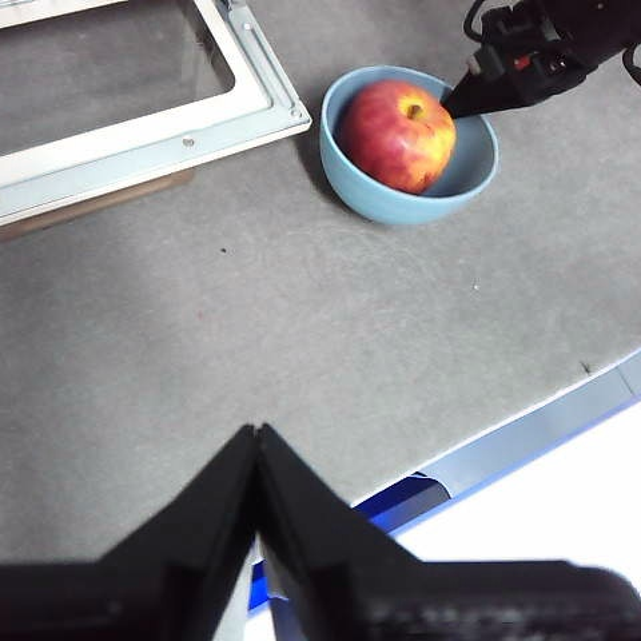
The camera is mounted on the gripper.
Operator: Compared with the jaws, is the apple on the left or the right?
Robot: Right.
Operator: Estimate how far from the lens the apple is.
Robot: Around 39.1 centimetres.
